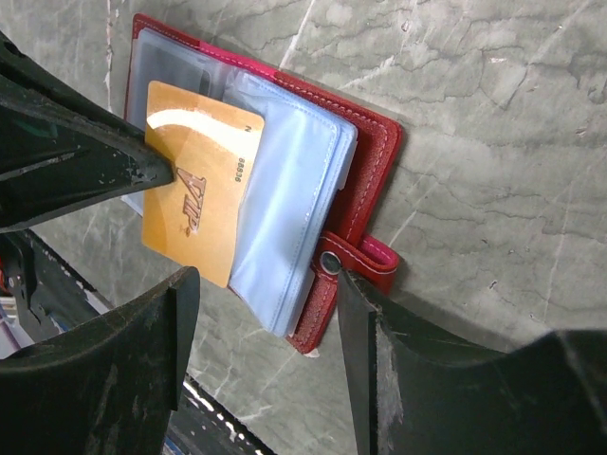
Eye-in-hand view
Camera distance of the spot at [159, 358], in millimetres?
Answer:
101 mm
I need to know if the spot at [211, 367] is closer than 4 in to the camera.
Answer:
no
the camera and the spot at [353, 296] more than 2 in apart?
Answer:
yes
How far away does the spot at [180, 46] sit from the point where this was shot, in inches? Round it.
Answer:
7 in
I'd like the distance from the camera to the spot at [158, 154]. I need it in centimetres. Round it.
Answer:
18 cm
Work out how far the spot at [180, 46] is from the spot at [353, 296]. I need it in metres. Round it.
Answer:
0.14 m
